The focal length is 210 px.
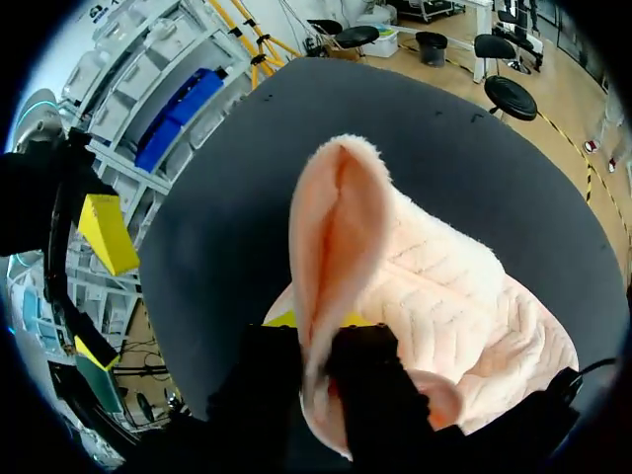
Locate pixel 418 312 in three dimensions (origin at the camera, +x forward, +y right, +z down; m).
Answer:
(0.132, 0.071, 0.057)

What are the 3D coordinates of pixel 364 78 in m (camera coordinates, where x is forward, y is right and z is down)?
(0.269, 0.073, -0.258)

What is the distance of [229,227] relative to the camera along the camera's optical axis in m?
0.28

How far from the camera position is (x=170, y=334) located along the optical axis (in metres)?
0.28

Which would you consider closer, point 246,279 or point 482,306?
point 482,306

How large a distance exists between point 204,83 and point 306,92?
1365mm

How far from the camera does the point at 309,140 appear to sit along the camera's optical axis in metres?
0.27

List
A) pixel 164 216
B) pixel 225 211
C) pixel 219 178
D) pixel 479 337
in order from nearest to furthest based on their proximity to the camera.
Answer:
pixel 479 337 → pixel 225 211 → pixel 219 178 → pixel 164 216

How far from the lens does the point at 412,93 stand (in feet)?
0.75

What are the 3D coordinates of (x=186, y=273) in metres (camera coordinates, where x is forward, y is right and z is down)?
(0.298, -0.230, 0.067)

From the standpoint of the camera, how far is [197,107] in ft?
3.67

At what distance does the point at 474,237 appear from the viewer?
0.524ft

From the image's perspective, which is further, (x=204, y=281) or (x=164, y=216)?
(x=164, y=216)

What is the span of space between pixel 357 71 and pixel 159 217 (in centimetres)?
54.0

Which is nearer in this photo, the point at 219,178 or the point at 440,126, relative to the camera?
the point at 440,126

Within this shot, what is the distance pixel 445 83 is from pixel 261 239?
1664 millimetres

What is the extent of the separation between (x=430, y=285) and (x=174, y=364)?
438 mm

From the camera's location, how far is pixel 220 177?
327mm

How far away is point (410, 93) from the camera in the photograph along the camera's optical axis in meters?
0.23

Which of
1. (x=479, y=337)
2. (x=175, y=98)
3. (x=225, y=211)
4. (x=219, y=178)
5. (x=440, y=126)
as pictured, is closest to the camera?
(x=479, y=337)

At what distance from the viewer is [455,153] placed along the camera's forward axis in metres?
0.19

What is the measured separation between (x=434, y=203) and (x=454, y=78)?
1.67m

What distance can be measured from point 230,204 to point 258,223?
0.07 metres
